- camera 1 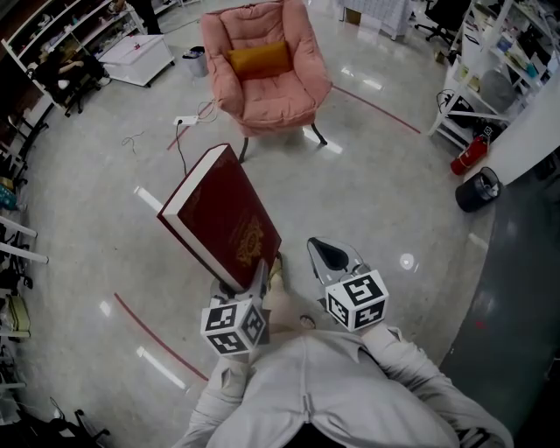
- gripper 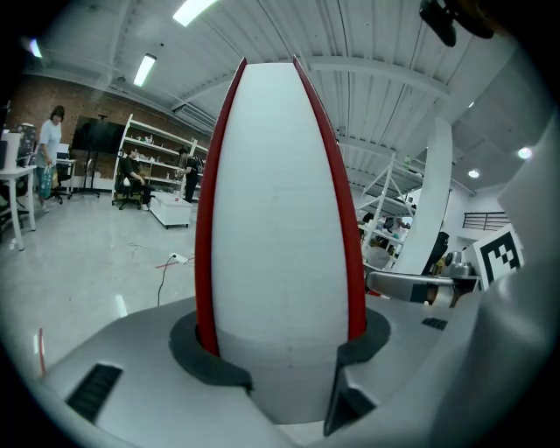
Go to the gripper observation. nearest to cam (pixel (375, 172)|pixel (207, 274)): Pixel (207, 274).
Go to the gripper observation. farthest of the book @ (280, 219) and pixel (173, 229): Pixel (173, 229).
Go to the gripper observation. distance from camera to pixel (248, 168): 6.2 centimetres.
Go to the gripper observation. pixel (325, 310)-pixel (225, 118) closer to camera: Pixel (325, 310).
